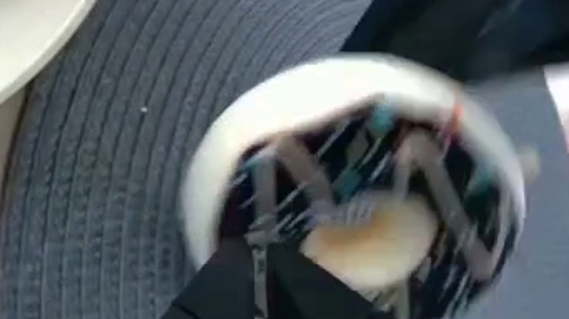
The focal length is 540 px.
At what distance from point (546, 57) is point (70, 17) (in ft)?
0.389

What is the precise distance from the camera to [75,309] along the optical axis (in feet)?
0.425

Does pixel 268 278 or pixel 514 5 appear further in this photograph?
pixel 514 5

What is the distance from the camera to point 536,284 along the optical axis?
330 mm

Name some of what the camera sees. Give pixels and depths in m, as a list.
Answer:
- donut [361,190]: 0.127 m

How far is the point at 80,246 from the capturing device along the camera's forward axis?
0.435ft

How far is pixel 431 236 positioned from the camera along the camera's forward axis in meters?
0.138

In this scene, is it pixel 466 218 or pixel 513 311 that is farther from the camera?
pixel 513 311

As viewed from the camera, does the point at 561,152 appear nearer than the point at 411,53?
No

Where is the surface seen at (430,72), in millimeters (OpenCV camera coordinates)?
(37, -23, 147)

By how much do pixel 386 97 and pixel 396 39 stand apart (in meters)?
0.038

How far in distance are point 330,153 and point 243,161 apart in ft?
0.062

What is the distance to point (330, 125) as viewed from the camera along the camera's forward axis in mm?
117

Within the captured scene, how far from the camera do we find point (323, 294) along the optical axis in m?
0.081

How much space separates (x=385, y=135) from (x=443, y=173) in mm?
19

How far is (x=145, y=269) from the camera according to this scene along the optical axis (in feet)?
0.476

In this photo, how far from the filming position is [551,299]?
0.343 meters

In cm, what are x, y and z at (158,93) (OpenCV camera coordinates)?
(-3.7, -1.9, 15.6)
